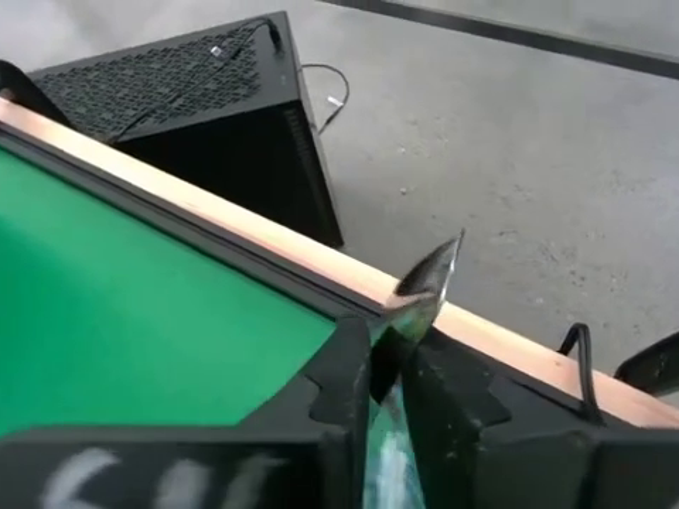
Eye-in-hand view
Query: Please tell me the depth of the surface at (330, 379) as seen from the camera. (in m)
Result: The depth is 0.071m.
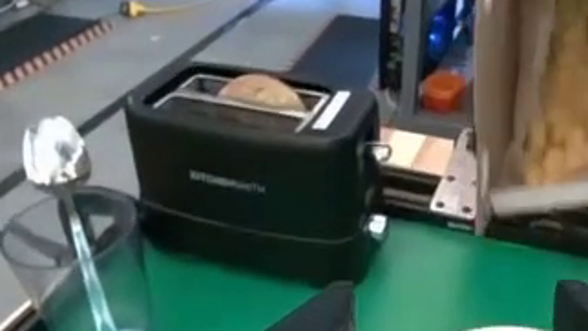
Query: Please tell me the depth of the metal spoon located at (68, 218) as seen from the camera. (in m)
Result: The depth is 0.463m.
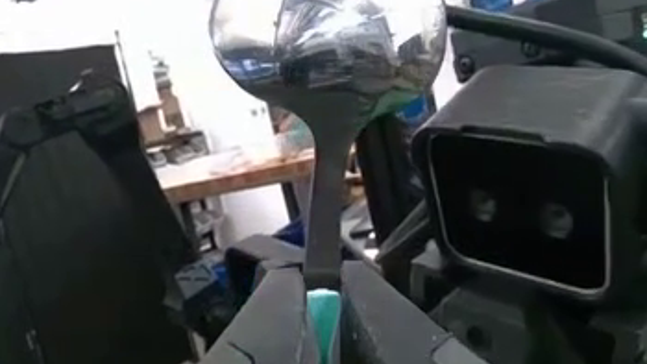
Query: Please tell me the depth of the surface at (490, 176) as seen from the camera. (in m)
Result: The depth is 0.158m.
